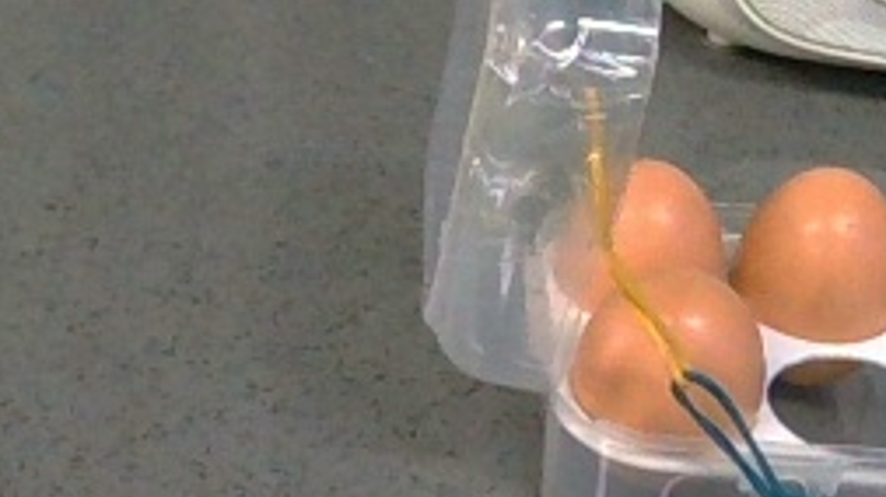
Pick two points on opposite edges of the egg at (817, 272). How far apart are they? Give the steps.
True size ≈ 4.4 cm
Edges: (817, 169), (817, 341)
Size in the image = 341 − 169 = 172 px
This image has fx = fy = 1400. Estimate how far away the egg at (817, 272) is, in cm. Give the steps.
Depth = focal length × true size ÷ size in the image = 1400 × 4.4 ÷ 172 = 35.8 cm
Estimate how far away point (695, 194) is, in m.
0.348
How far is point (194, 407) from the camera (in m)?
0.353
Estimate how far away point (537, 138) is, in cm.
29.8
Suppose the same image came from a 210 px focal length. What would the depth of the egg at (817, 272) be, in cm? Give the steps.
Depth = focal length × true size ÷ size in the image = 210 × 4.4 ÷ 172 = 5.4 cm
